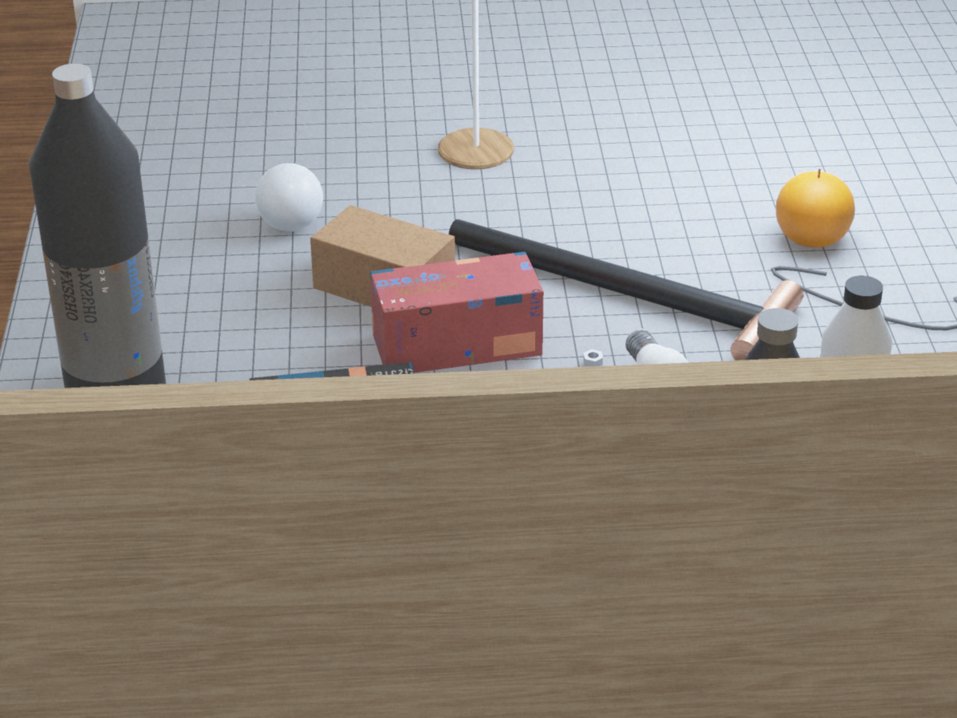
> Estimate the true distance between the hammer located at (633, 282) and the box located at (458, 312). Use a full sentence.
The estimated distance from the box located at (458, 312) to the hammer located at (633, 282) is 20 cm.
> So how far away from us is the nut located at (592, 358) in this picture? Use a full sentence.
From where the picture was taken, the nut located at (592, 358) is about 174 cm away.
> Determine whether pixel (829, 511) or the hammer located at (633, 282) is closer to the camera. Use a full sentence.
Of pixel (829, 511) and the hammer located at (633, 282), the shallower in depth is pixel (829, 511).
> From the camera, how far is the box located at (458, 312)? Use a full sentence.
The box located at (458, 312) is at a depth of 172 cm.
> How far away from the viewer does pixel (159, 253) sit? Use a full sentence.
Pixel (159, 253) is at a depth of 191 cm.
> How far from the camera would you say pixel (112, 256) is? Use a full sentence.
The camera sees pixel (112, 256) at a depth of 160 cm.
> I'm wondering how far the nut located at (592, 358) is from pixel (829, 511). Use a full sentence.
From pixel (829, 511) to the nut located at (592, 358) it is 73 cm.
> depth of pixel (792, 81)
Use a full sentence.
Pixel (792, 81) sits 219 cm from the camera.
